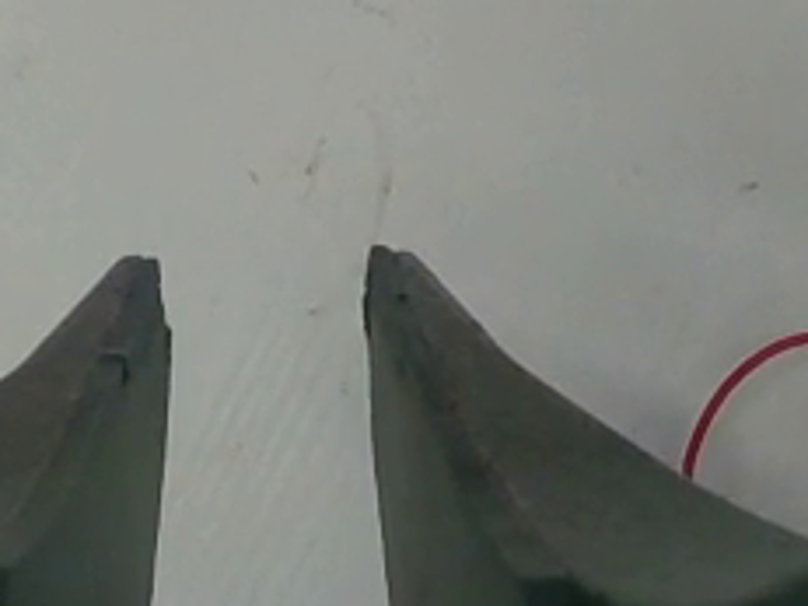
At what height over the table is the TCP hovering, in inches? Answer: 4.7
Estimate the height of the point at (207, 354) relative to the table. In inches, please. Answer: 0.0
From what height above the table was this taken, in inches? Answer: 10.1
